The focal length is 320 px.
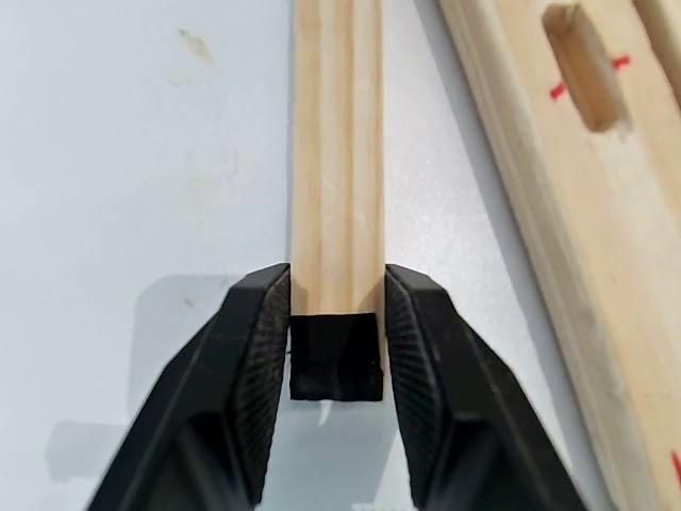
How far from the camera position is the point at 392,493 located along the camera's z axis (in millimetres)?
92

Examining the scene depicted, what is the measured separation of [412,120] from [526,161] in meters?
0.040

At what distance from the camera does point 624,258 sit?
0.288 ft

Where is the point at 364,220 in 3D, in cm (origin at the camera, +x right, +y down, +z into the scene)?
(0.8, -1.3, 9.7)

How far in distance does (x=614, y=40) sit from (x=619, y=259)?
0.221ft

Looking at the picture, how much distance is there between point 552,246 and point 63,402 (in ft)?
0.509

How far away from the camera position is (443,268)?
106 mm

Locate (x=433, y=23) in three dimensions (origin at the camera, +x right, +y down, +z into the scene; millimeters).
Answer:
(34, -86, 116)

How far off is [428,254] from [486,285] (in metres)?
0.021

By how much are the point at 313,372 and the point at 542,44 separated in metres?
0.115

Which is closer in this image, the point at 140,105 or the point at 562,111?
the point at 562,111

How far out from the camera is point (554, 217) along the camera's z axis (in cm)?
8.8

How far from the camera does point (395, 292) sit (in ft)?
0.270

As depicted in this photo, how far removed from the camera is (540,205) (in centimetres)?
9.2

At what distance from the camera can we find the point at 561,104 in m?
0.092

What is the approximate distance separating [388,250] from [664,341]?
77 millimetres

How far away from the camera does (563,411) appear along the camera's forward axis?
0.323ft

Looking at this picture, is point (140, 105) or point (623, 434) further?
point (140, 105)

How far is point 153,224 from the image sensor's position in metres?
0.109

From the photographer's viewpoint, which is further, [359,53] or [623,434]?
[359,53]

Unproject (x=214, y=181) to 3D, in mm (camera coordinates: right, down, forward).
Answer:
(-42, -28, 110)
